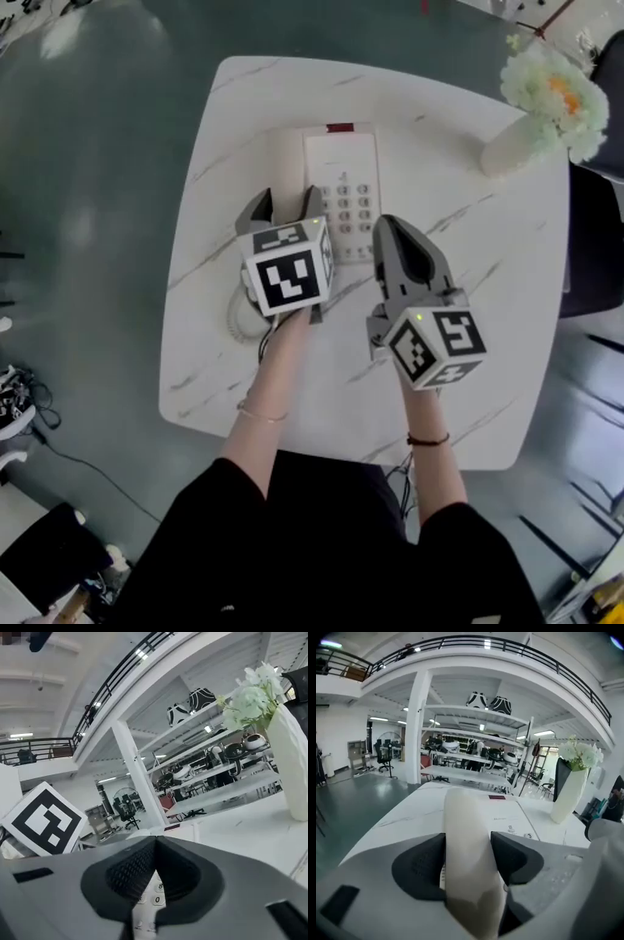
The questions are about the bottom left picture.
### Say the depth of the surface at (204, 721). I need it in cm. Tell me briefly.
Approximately 178 centimeters.

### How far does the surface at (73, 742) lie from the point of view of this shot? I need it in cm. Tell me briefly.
About 355 centimeters from the camera.

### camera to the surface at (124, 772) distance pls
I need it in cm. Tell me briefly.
About 596 centimeters.

